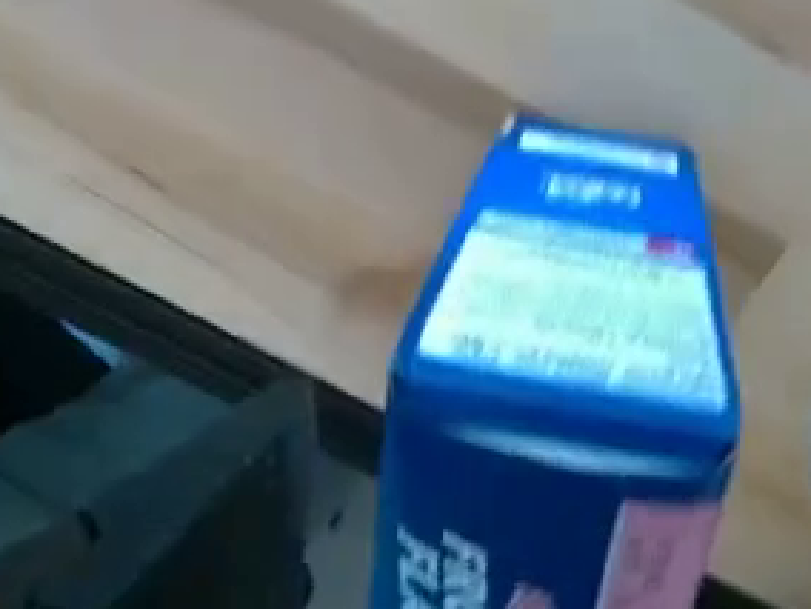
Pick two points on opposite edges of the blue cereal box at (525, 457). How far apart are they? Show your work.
True size ≈ 4.1 cm
Edges: (384, 441), (730, 481)
Size in the image = √((730 - 384)² + (481 - 441)²) = 348 px
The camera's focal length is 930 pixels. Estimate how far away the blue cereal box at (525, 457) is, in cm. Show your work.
Distance = focal length · true size / size in the image = 930 · 4.1 / 348 = 11.0 cm
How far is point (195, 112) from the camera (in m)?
0.23
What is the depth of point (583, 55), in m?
0.21
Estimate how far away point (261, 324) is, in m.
0.25
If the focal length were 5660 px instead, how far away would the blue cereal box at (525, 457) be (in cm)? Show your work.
Distance = focal length · true size / size in the image = 5660 · 4.1 / 348 = 66.7 cm
